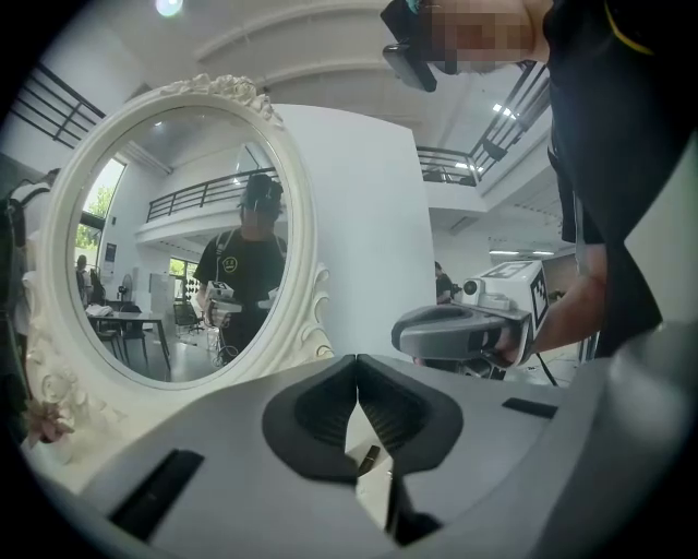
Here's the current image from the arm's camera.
### How far does the camera sit from the point at (x=366, y=135)? No need to be exact.
29 inches.

### Depth to the point at (x=461, y=264), please. No need to be exact.
135 inches.

### Does the camera see the point at (x=266, y=139) at a greater distance than the point at (x=339, y=310)? Write 1 for yes and 0 for no.
0

### Range to the point at (x=376, y=248)? No need to be exact.
26 inches.

### As seen in the photo, which lies farther from the camera: the point at (x=352, y=162) or the point at (x=441, y=140)?
The point at (x=441, y=140).

### Estimate how far the point at (x=366, y=135) lies from the point at (x=266, y=139) in the physical scene. No need to be exact.
27 inches.

### Give me the direct distance from the point at (x=376, y=248) to the point at (x=441, y=140). No need to be exact.
143 inches.

